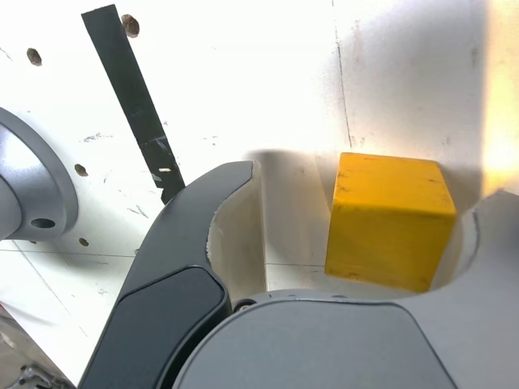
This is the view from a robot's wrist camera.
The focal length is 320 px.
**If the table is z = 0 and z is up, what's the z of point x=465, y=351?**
roughly 0.100m

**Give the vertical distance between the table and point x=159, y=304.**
roughly 0.101m

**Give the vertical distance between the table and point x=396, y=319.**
roughly 0.097m

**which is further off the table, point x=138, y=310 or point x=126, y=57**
point x=138, y=310

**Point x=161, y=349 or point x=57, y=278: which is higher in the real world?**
point x=161, y=349

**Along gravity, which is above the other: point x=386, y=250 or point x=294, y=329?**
point x=294, y=329

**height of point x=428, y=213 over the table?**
roughly 0.040m

